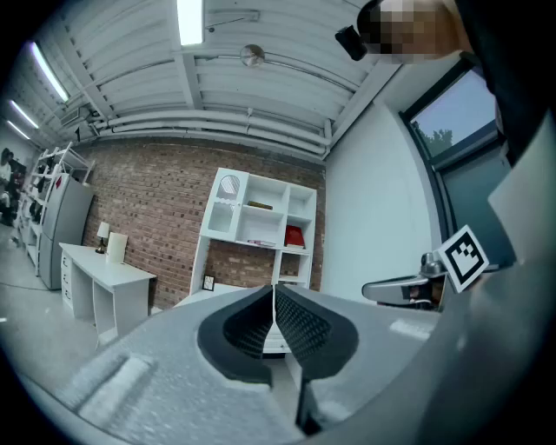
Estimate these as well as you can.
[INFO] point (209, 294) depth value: 1.0 m
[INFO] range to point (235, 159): 1.6 m
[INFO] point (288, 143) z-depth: 1.6 m
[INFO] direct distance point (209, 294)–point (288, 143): 1.9 m
